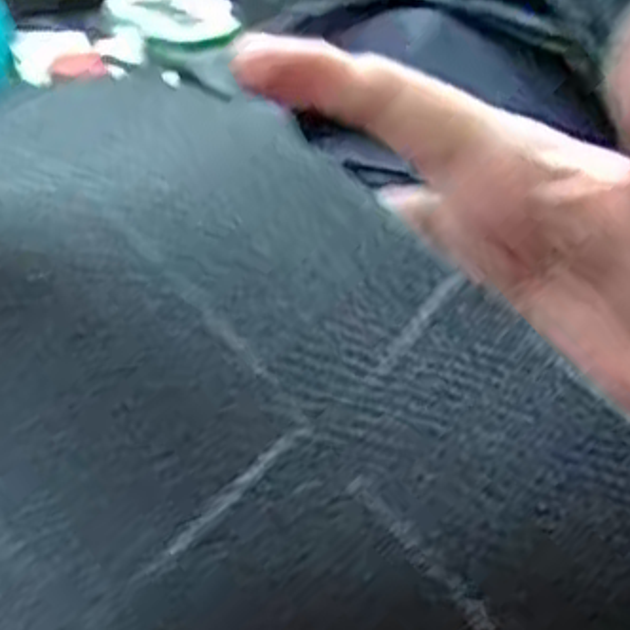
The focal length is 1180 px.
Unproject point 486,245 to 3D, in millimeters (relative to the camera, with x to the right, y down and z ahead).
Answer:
(48, -20, 341)

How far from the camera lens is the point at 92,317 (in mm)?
242

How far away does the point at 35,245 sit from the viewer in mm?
241

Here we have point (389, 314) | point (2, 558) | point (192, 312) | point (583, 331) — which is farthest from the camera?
point (583, 331)

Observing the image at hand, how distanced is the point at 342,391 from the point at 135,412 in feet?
0.16

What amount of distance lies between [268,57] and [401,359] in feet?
0.32

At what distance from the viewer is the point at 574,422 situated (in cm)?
28.5

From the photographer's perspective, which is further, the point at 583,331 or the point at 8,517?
the point at 583,331

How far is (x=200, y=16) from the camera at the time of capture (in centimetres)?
95.1

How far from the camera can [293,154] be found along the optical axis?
304 mm

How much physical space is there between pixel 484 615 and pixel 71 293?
0.11 m

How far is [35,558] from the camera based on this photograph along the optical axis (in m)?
0.23

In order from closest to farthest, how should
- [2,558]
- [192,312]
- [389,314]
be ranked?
[2,558], [192,312], [389,314]

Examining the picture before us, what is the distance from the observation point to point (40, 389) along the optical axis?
23.5cm

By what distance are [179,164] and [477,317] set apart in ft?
0.27

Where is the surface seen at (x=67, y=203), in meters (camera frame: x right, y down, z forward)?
(-0.053, -0.024, 0.251)

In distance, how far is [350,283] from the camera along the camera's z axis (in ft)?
0.93

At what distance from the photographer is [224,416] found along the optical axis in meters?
0.25

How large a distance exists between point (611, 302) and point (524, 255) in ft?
0.09

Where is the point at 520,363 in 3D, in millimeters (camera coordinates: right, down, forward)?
(49, 12, 287)

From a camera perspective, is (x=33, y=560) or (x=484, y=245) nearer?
(x=33, y=560)

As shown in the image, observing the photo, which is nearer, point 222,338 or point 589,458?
point 222,338

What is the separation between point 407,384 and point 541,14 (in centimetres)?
48.3
